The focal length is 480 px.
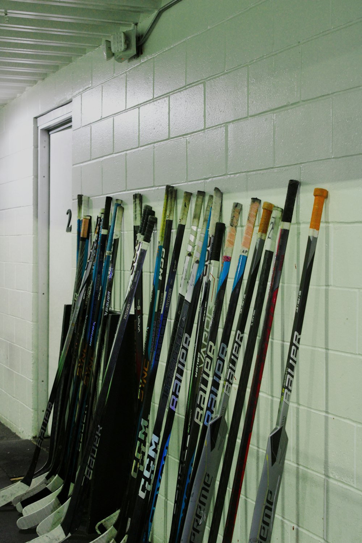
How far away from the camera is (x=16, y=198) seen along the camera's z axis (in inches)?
149

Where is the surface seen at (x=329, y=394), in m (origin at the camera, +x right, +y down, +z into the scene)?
(0.48, 0.40, 1.54)

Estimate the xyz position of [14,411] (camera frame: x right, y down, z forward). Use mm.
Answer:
(-1302, 1095, 3725)

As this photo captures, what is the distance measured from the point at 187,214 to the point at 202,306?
1.44 feet

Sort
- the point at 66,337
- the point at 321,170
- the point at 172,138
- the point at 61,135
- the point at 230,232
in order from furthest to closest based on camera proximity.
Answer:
the point at 61,135, the point at 66,337, the point at 172,138, the point at 230,232, the point at 321,170

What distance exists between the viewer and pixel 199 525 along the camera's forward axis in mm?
1666

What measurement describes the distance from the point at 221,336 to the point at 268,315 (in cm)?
35

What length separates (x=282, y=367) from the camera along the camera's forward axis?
1.70 meters

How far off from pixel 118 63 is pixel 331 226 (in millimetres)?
1614

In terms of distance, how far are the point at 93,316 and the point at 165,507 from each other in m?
1.01

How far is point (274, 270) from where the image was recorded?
1608mm

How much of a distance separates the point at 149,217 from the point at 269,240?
0.62 m

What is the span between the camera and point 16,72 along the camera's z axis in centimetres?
318

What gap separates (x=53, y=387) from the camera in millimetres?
2574

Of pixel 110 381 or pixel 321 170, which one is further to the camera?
pixel 110 381

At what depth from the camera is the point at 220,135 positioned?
6.29 feet

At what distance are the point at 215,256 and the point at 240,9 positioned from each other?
954 millimetres

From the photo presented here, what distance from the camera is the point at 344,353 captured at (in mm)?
1494

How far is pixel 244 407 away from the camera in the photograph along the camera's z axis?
185 cm

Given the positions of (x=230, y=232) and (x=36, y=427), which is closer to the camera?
(x=230, y=232)

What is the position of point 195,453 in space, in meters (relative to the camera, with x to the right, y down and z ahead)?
(0.06, 0.72, 1.89)

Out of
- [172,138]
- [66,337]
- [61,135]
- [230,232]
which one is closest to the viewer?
[230,232]
